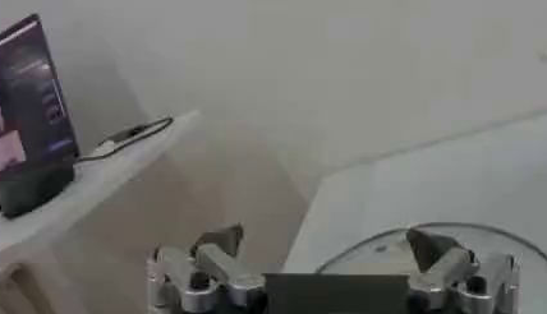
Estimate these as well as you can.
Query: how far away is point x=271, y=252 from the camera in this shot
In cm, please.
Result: Maybe 92 cm.
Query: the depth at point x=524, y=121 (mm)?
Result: It's about 610 mm away.
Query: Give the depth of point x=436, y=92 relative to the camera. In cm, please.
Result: Point x=436, y=92 sits about 66 cm away.
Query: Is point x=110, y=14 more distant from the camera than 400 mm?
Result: yes
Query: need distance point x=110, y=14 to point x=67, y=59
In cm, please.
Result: roughly 15 cm
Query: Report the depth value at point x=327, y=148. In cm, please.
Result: 77 cm.
